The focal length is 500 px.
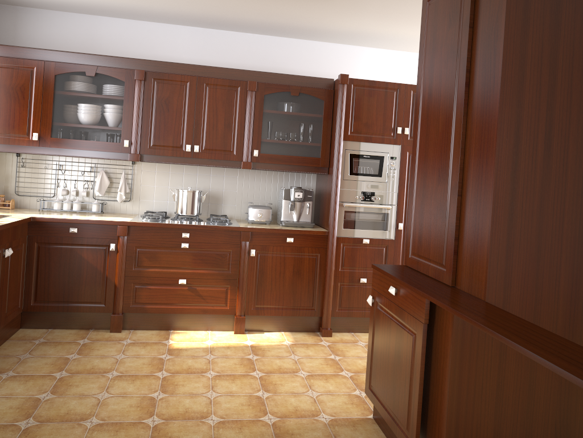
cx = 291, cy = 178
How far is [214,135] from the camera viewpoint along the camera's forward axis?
154 inches

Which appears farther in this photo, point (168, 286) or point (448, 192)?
point (168, 286)

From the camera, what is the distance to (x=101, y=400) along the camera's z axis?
2605 millimetres

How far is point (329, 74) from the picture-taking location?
4.54 metres

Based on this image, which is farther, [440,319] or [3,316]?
[3,316]

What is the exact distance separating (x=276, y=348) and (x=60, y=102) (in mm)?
2387

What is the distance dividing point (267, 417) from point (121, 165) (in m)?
2.52

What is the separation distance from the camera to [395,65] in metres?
4.65

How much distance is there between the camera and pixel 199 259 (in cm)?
380

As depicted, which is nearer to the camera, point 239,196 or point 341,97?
point 341,97

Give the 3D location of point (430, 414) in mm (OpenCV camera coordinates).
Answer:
(557, 947, 2022)

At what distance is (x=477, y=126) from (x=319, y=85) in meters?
2.16

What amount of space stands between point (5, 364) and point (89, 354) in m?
0.47

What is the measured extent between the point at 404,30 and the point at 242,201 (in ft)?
6.45

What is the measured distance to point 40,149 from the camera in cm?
371

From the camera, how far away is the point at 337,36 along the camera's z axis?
4.33 metres

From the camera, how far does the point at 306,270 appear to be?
3.94m

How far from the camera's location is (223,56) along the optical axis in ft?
14.4

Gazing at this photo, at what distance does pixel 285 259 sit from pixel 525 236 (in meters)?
2.23

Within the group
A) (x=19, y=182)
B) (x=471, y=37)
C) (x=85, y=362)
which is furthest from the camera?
(x=19, y=182)

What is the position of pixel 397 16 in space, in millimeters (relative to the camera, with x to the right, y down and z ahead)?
(775, -1190, 3695)

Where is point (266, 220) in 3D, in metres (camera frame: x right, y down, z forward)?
(-0.21, 0.34, 4.11)

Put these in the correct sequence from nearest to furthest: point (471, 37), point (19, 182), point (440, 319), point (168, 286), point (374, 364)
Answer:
point (440, 319)
point (471, 37)
point (374, 364)
point (168, 286)
point (19, 182)
